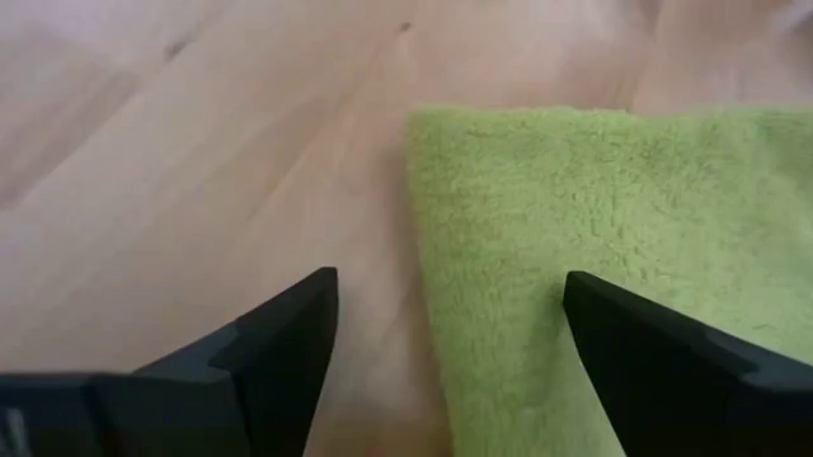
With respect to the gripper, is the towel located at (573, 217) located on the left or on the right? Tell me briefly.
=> right
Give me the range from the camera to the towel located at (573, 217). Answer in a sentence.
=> The depth is 0.131 meters.
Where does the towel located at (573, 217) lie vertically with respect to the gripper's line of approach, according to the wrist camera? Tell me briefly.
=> A correction of 0.013 meters up.
